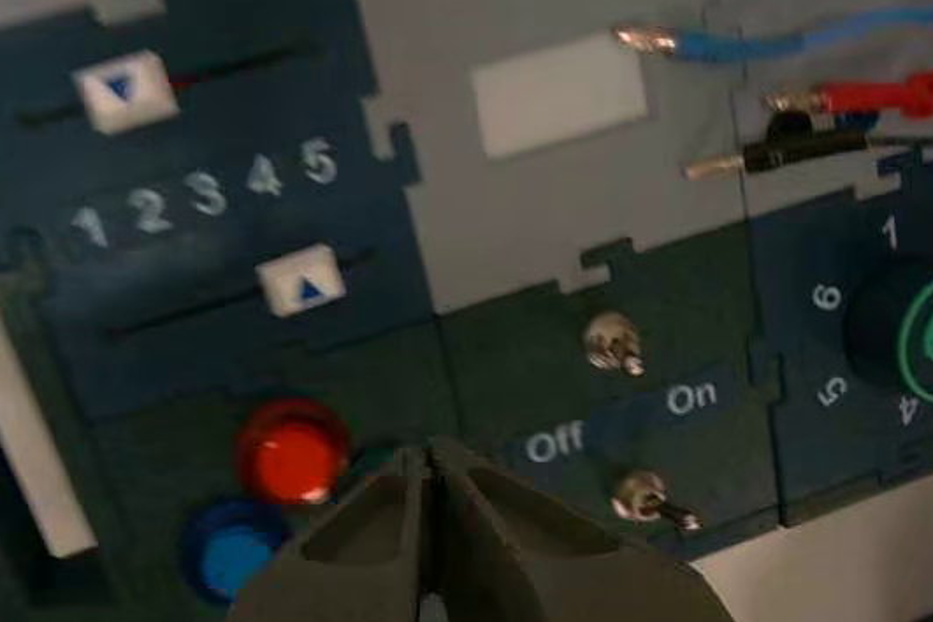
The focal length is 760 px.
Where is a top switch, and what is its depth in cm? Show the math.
Pixel: (123, 85)
Edges: (84, 106), (170, 80)
Size in the image = √((170 - 84)² + (106 - 80)²) = 90 px
Actual size ≈ 2.1 cm
Distance = focal length · actual size / size in the image = 760 · 2.1 / 90 = 17.7 cm
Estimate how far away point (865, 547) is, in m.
0.373
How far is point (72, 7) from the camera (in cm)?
17.9
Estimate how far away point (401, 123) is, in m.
0.201
